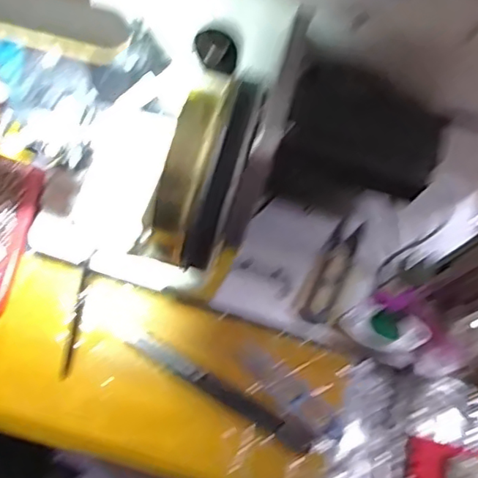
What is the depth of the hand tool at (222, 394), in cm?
42.2
